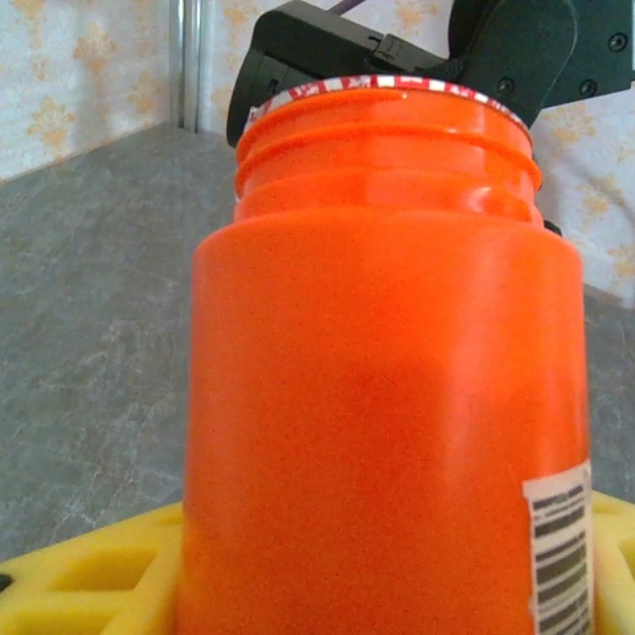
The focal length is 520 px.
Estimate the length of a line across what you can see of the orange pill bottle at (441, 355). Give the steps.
Actual size ≈ 4.7 cm
Opposite edges: (191, 355), (585, 355)
Size in the image = 585 − 191 = 394 px
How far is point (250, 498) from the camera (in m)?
0.05
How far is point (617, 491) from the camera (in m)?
0.41
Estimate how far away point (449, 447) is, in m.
0.05
